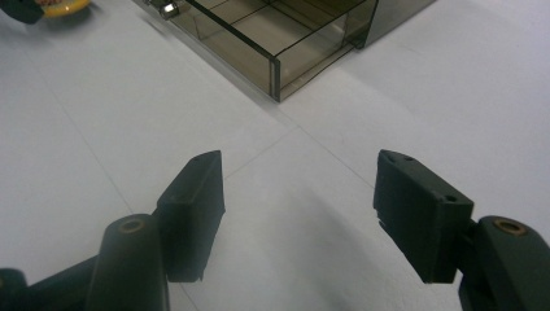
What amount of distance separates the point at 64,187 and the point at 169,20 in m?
0.139

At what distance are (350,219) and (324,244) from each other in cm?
1.7

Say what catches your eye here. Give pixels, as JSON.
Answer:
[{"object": "small metal knob", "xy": [169, 8]}]

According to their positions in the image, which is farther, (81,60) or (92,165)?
(81,60)

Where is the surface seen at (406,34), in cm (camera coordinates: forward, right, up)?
(20.8, 9.8, 9.0)

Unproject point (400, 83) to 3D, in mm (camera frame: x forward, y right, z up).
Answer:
(179, 80, 46)

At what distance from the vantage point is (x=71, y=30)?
0.651 ft

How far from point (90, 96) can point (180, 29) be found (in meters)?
0.079

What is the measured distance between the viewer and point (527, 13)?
0.748 feet

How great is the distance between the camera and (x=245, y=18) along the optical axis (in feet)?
0.694

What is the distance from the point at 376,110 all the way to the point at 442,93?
0.157 ft

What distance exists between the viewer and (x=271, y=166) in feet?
0.473

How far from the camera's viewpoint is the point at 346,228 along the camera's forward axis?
0.128 meters

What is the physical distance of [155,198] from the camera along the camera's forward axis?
133 millimetres

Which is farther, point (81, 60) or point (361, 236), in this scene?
point (81, 60)

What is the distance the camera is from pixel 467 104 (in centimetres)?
17.2

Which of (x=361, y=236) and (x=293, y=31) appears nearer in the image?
(x=361, y=236)

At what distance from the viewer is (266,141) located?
152 mm
